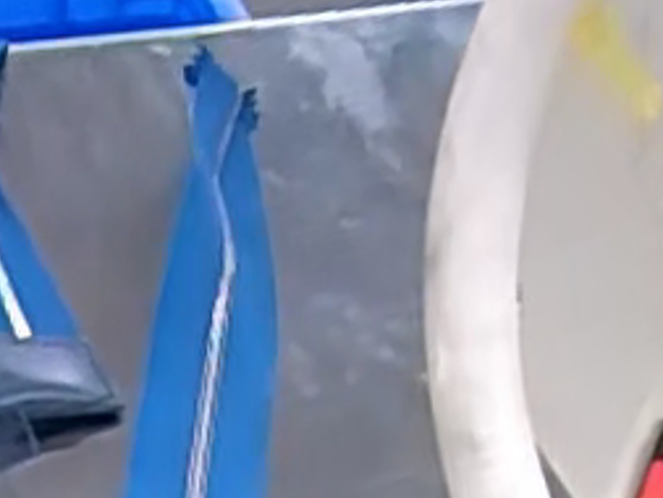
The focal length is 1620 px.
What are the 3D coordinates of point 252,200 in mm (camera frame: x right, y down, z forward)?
(-23, -14, 471)

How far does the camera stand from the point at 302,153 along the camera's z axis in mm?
492

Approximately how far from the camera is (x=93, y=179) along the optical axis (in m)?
0.468

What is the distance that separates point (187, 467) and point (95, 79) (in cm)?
17.0

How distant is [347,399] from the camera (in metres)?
0.410

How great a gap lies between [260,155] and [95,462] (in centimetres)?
13.2

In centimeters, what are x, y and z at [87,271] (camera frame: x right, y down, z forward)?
(-6.4, 0.6, 42.6)

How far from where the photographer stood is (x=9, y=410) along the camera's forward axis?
1.249 feet

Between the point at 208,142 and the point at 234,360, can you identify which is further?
the point at 208,142

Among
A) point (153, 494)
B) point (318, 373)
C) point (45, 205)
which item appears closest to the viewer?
point (153, 494)

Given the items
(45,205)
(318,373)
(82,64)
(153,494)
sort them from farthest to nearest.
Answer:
(82,64), (45,205), (318,373), (153,494)

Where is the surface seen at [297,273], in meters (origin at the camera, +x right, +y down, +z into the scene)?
(-0.009, 0.007, 0.448)

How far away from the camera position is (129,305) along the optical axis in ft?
1.366

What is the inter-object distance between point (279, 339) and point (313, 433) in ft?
0.116

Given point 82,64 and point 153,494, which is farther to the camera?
point 82,64

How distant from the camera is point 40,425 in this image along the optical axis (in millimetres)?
385

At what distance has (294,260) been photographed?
1.496ft

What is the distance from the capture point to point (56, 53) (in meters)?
0.519

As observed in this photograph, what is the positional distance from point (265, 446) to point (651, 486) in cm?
19.6

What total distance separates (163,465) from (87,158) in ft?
0.419

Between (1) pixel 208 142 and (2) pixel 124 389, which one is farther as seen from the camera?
(1) pixel 208 142

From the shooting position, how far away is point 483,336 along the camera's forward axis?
5.38 inches
